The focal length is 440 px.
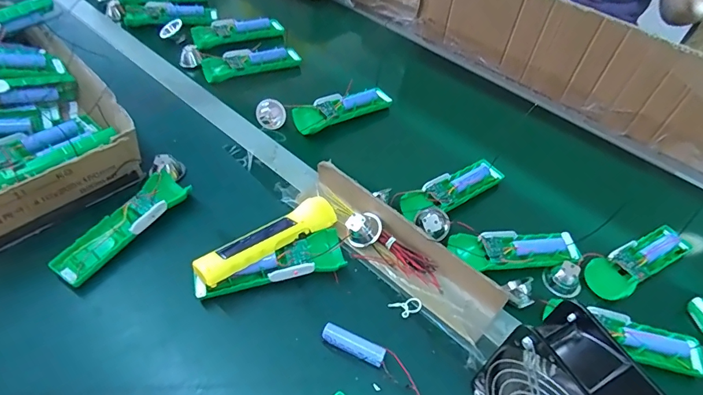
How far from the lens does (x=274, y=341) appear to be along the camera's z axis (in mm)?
457

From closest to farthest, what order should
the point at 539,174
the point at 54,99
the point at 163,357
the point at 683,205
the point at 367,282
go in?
the point at 163,357 < the point at 367,282 < the point at 54,99 < the point at 683,205 < the point at 539,174

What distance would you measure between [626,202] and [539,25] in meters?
0.365

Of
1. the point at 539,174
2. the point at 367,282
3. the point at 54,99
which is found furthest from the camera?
the point at 539,174

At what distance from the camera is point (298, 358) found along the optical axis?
44.8 centimetres

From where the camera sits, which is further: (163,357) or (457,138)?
(457,138)

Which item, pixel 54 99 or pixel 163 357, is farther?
pixel 54 99

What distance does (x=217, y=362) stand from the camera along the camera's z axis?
44.1 cm

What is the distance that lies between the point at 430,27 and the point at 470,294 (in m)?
0.581

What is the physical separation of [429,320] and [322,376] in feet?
0.422

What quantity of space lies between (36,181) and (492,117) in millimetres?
781

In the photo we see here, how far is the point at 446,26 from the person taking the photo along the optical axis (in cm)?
84.3

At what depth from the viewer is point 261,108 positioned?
0.659 metres

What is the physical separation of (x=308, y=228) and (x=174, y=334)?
0.585 ft

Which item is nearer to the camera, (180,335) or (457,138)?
(180,335)

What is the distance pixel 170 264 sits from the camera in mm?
502

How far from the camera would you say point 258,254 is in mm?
472

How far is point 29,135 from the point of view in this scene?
1.896ft

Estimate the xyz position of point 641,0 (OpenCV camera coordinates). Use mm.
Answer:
(793, -538, 1198)

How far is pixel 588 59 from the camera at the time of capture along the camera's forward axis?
0.712 metres

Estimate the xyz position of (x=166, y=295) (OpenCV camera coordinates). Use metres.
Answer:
(-0.201, 0.107, 0.476)

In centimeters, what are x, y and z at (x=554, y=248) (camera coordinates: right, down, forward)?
(24.9, 6.3, 53.6)

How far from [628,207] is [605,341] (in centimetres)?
58.5
